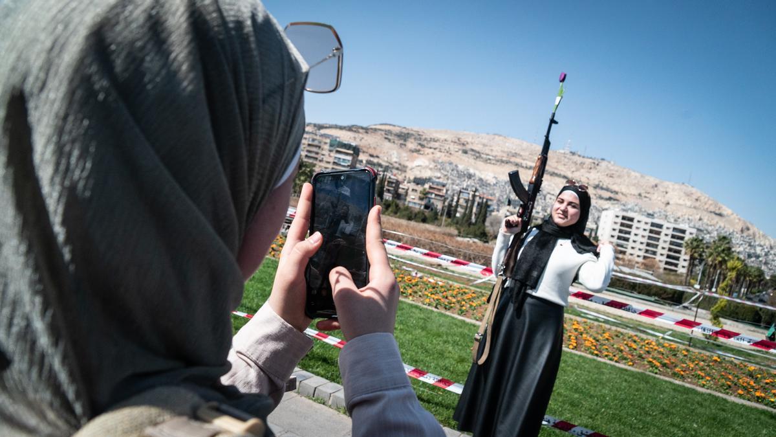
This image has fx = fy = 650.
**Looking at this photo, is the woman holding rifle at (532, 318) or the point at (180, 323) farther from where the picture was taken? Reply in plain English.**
Farther: the woman holding rifle at (532, 318)

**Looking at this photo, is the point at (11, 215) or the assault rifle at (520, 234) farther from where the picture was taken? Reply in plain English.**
Farther: the assault rifle at (520, 234)

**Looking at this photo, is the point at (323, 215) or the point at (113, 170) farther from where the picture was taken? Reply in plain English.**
Farther: the point at (323, 215)

